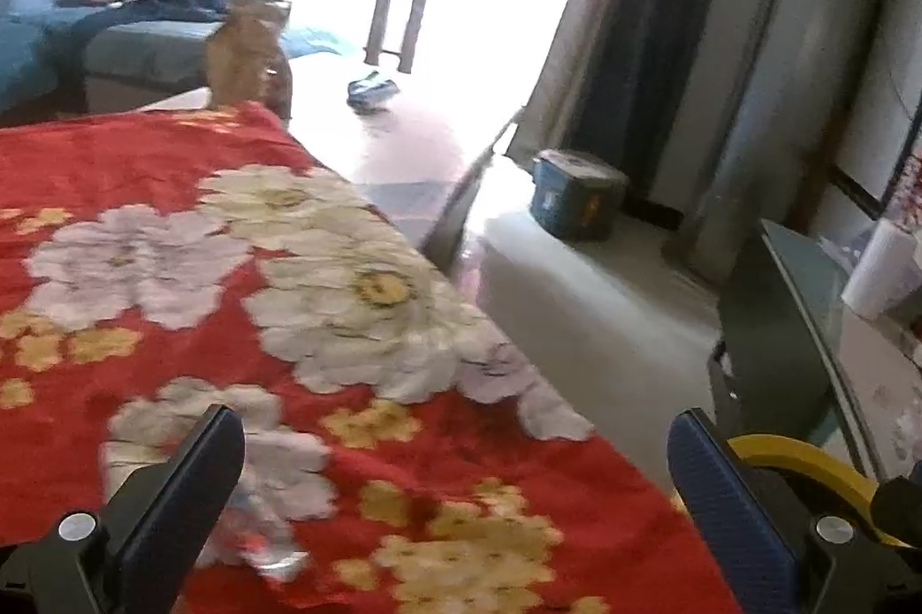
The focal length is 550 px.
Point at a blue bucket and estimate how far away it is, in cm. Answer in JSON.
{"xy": [575, 194], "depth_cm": 178.9}
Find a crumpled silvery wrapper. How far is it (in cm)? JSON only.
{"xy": [266, 537], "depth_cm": 18.7}
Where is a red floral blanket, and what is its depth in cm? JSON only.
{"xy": [46, 481], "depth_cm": 17.6}
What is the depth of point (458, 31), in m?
2.61
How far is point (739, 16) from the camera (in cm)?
165.8
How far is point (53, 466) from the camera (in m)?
0.18
